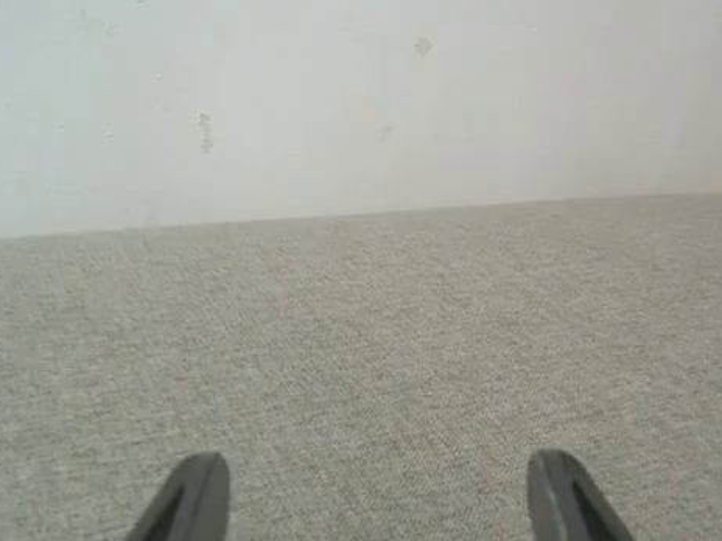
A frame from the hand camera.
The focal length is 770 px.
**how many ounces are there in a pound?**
there are 16 ounces in a pound.

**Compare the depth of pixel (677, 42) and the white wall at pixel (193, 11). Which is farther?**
pixel (677, 42)

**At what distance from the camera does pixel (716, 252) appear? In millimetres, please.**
303 mm

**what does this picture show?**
a gripper's two dark fingertips poke in at the bottom over an empty grey fabric-like surface, with a marked whitish wall behind it.

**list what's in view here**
grey woven surface, pale wall, two dark gripper fingers

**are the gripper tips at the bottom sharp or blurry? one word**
blurry

